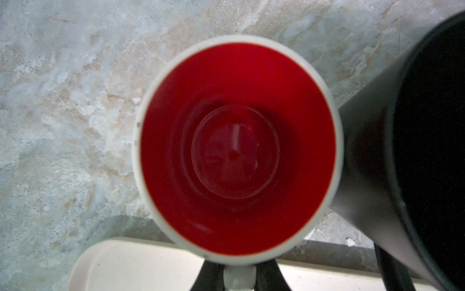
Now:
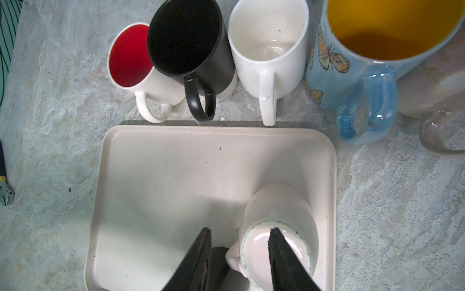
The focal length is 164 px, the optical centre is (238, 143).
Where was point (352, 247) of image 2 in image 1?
out of view
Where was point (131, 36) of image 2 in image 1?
[207, 73]
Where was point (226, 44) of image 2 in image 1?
out of view
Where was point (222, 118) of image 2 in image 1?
[351, 242]
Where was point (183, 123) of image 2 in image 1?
hidden
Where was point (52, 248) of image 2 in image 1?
out of view
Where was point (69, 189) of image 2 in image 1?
out of view
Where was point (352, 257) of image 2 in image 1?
out of view
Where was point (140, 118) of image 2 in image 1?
hidden
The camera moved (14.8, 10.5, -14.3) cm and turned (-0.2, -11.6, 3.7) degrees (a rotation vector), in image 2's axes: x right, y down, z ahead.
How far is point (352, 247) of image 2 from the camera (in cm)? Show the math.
In image 1: out of view, so can't triangulate
Estimated depth ~ 19.7 cm
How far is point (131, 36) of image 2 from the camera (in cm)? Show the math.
In image 1: (207, 73)
Lens distortion: small, but non-square pixels can throw off triangulation
Estimated depth ~ 22.7 cm
